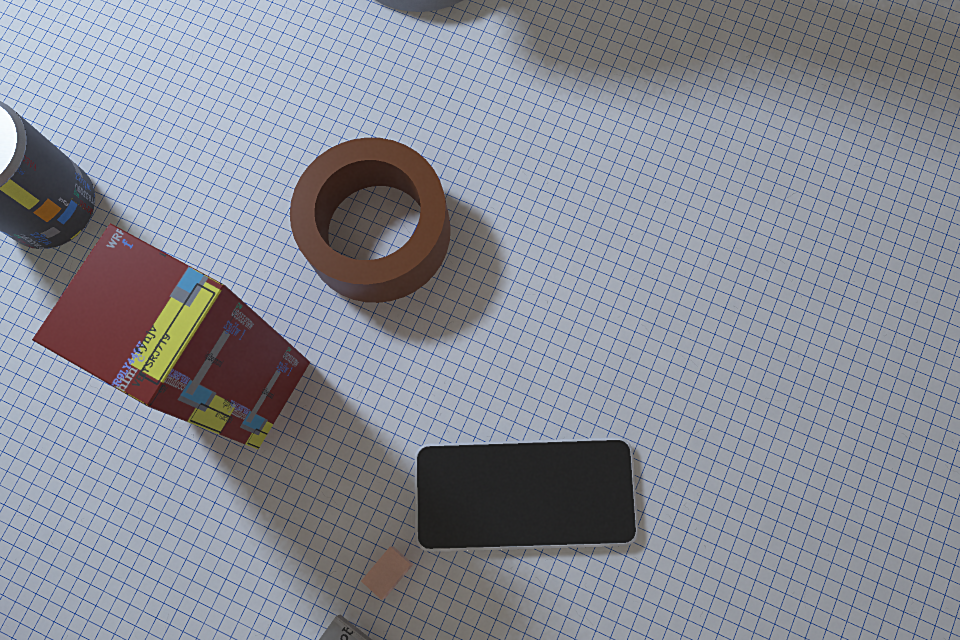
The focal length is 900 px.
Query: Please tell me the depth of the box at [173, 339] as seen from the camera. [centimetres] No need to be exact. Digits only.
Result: 47
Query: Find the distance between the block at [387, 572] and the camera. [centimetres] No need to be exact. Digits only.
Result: 61
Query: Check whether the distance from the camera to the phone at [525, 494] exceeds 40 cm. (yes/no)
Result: yes
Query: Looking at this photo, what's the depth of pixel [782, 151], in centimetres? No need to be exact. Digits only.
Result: 69
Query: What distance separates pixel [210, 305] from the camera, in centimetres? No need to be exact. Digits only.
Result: 47
